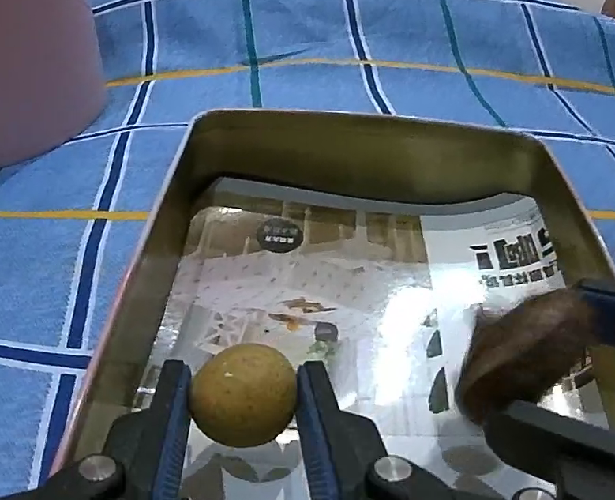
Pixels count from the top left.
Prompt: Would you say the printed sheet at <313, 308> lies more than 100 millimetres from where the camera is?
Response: yep

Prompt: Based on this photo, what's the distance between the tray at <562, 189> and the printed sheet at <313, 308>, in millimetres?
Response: 108 millimetres

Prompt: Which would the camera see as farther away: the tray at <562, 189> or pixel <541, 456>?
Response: the tray at <562, 189>

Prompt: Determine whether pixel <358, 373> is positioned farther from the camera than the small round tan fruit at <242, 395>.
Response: yep

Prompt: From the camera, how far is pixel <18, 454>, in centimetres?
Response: 12.0 centimetres

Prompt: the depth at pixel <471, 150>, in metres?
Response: 0.197 metres

